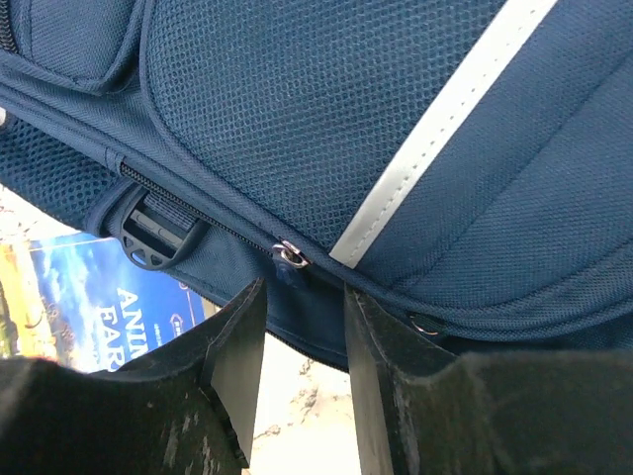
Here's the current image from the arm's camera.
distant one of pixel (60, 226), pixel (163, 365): pixel (60, 226)
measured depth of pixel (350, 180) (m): 0.11
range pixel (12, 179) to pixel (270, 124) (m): 0.14
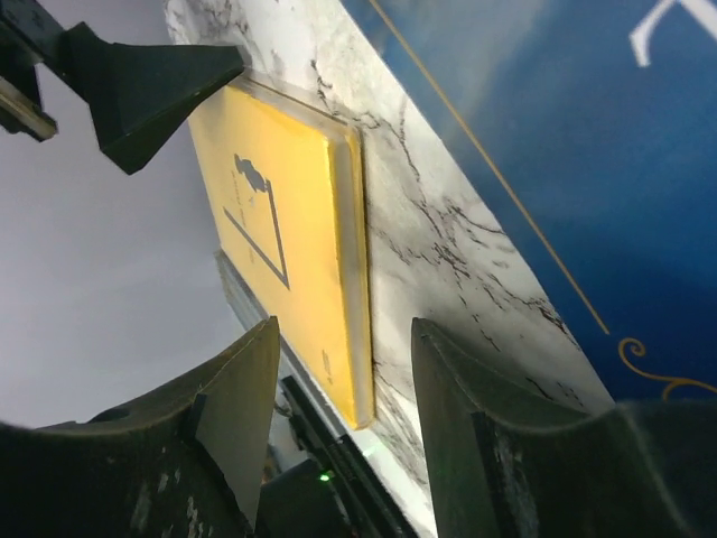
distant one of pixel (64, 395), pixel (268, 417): pixel (64, 395)
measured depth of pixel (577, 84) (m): 0.06
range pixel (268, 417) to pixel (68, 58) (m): 0.22
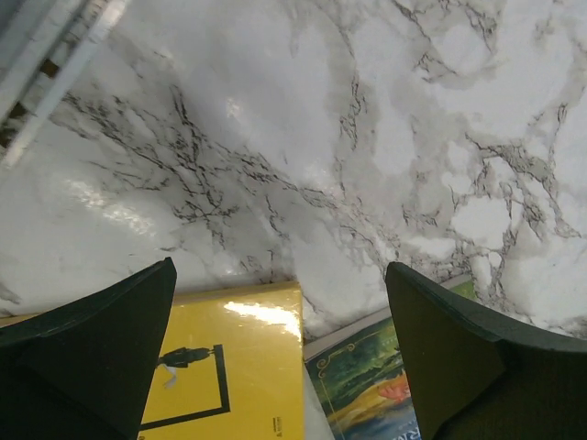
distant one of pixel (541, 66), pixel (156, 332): pixel (541, 66)
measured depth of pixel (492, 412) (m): 0.07
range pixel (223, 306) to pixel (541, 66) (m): 0.27
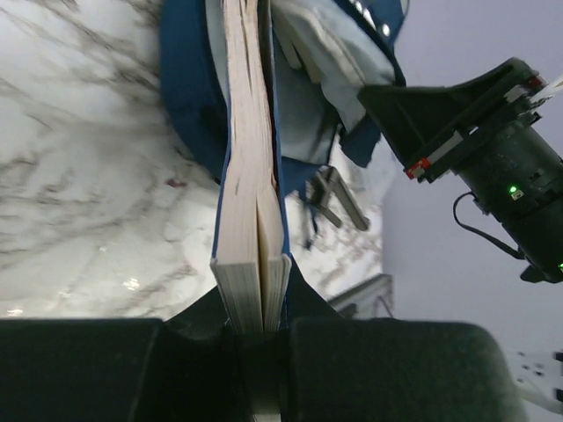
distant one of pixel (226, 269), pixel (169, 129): pixel (169, 129)
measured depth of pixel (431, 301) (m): 0.83
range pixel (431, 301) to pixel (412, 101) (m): 0.68
